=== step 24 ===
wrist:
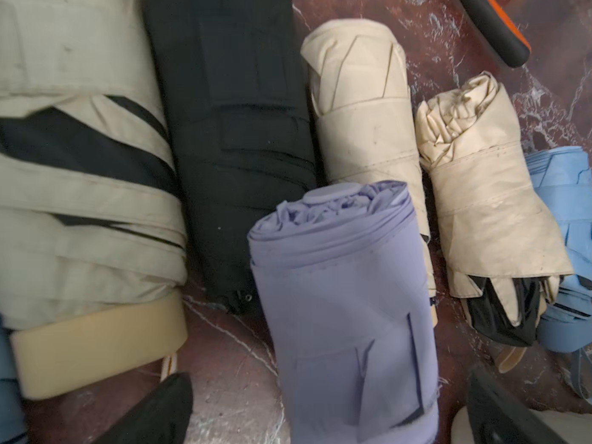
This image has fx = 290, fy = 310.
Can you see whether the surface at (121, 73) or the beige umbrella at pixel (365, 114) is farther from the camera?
the beige umbrella at pixel (365, 114)
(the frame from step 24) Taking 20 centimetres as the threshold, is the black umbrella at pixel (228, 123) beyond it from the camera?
nope
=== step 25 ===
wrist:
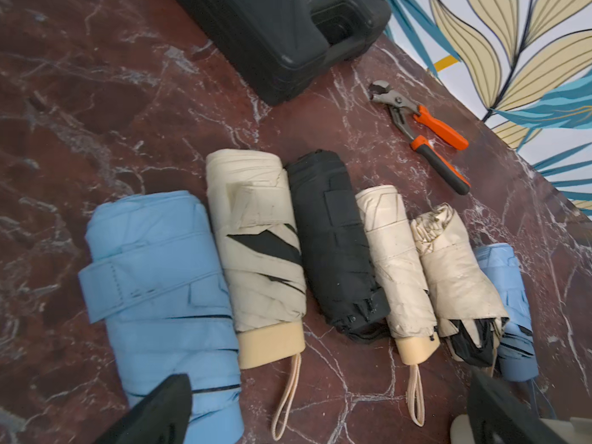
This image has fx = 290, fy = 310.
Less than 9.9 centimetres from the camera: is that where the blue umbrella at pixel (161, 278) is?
nope
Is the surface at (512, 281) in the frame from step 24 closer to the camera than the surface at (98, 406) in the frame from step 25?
yep
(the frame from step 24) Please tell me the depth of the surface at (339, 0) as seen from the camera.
19.5 centimetres
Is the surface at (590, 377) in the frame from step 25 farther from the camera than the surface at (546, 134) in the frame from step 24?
yep
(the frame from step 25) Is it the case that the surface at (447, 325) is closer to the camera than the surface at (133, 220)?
nope
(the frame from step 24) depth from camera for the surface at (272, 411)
15.6 centimetres
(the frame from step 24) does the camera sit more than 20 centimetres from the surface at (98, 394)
nope
